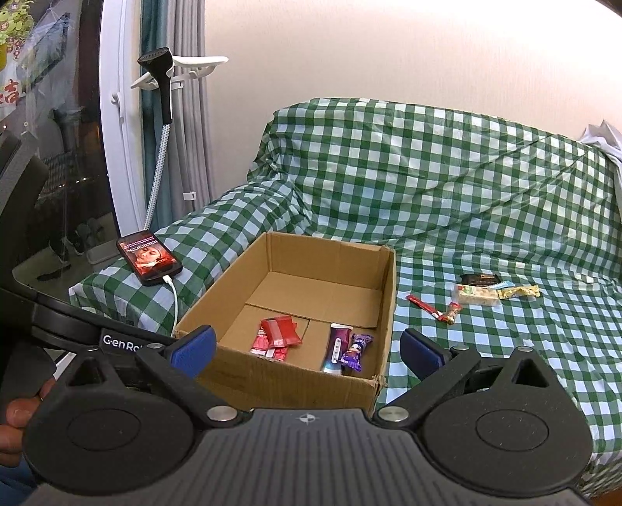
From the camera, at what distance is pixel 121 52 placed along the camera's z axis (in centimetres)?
74.3

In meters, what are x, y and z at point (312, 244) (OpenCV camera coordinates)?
(0.008, -0.034, 0.613)

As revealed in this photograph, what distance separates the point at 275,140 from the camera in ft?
2.884

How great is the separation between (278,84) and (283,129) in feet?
0.809

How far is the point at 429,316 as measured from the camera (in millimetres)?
573

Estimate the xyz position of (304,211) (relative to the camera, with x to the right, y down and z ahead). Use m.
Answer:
(-0.012, -0.146, 0.864)

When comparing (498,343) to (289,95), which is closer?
(498,343)

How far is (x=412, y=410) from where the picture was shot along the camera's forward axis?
58 millimetres

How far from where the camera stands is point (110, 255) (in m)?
1.200

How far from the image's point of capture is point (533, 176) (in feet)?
2.128

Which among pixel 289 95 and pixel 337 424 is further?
pixel 289 95

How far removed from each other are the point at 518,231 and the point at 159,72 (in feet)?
3.855

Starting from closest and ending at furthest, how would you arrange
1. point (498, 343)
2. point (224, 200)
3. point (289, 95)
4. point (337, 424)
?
1. point (337, 424)
2. point (498, 343)
3. point (224, 200)
4. point (289, 95)

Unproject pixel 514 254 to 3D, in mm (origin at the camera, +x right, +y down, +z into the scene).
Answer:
(611, -17, 707)

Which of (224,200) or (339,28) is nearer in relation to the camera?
(224,200)

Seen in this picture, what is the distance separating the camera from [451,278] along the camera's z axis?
68.4 centimetres

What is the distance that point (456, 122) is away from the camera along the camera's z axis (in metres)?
0.698

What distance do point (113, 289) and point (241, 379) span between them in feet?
0.783

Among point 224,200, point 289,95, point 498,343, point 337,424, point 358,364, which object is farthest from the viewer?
point 289,95

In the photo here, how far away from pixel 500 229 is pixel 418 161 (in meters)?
0.317

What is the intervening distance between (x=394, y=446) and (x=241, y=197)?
71.3 cm

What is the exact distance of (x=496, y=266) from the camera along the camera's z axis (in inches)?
28.07

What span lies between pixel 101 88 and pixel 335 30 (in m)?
0.910
